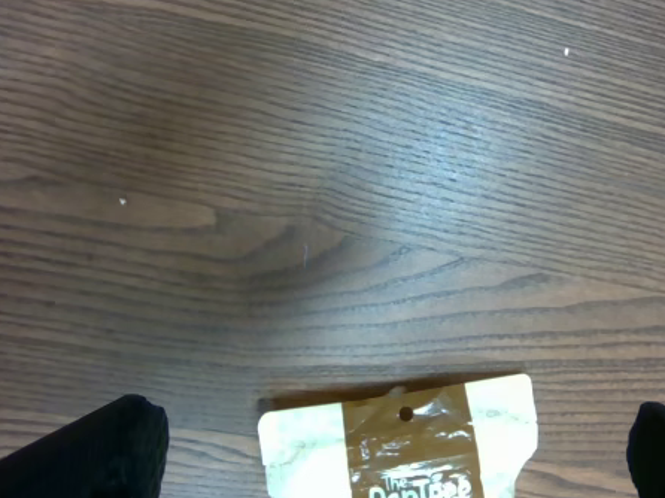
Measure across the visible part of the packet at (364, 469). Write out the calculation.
Actual span ≈ 15.8 cm
Edge pixels: (267, 484), (536, 443)
Span in pixels = √((536 − 267)² + (484 − 443)²) = 272 px
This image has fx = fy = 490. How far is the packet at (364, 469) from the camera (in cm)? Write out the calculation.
Distance from the camera = focal length × actual span / span in pixels = 490 × 15.8 / 272 = 28.5 cm
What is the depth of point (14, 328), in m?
0.240
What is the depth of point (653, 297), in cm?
29.7
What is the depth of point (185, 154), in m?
0.238
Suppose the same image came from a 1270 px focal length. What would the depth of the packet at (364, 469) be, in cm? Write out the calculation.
Distance from the camera = focal length × actual span / span in pixels = 1270 × 15.8 / 272 = 73.8 cm
